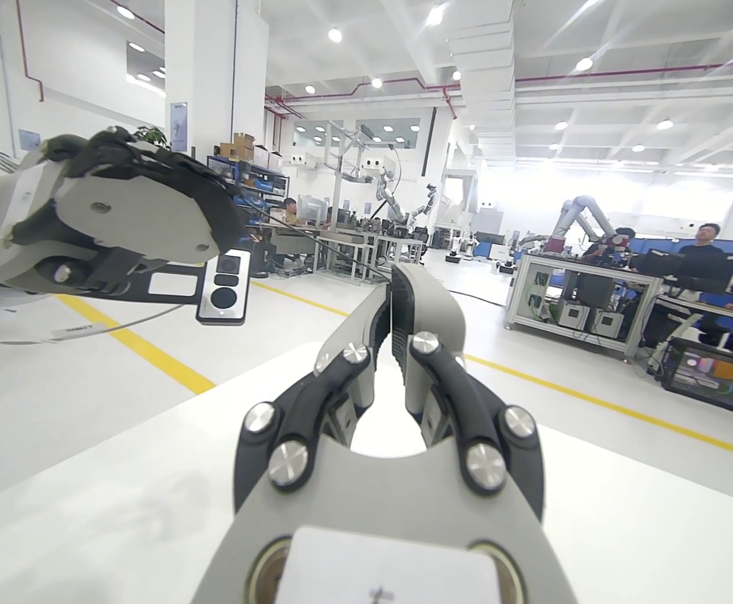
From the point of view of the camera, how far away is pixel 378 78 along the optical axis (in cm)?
539.6

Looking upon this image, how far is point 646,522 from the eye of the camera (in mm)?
334

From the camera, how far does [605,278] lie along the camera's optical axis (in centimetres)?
261.5

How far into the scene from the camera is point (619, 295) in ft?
8.58

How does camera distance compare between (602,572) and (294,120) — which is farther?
(294,120)

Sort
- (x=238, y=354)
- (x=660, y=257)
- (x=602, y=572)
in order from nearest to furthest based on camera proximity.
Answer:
(x=602, y=572), (x=238, y=354), (x=660, y=257)

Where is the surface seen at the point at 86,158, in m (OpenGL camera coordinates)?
(-0.095, 0.050, -0.094)

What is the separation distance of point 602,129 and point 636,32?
2.16 meters

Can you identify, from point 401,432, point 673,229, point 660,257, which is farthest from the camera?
point 673,229

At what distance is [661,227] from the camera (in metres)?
4.57

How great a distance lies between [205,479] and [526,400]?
1.95m

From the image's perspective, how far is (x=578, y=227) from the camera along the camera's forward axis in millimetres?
3070

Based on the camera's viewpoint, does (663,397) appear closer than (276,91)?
Yes

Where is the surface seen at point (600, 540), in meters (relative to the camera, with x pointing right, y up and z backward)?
(0.284, -0.286, -0.312)

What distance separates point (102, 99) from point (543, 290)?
8.33 metres

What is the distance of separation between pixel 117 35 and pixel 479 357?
8.46m

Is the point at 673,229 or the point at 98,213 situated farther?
the point at 673,229

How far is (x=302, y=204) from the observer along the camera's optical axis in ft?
13.97

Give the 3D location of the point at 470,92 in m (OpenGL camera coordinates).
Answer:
(1.979, 3.959, -4.399)

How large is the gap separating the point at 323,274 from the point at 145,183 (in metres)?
4.35

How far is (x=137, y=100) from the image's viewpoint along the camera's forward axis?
537.7 cm

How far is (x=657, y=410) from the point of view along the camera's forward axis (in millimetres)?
1771

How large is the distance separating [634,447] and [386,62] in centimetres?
656.1
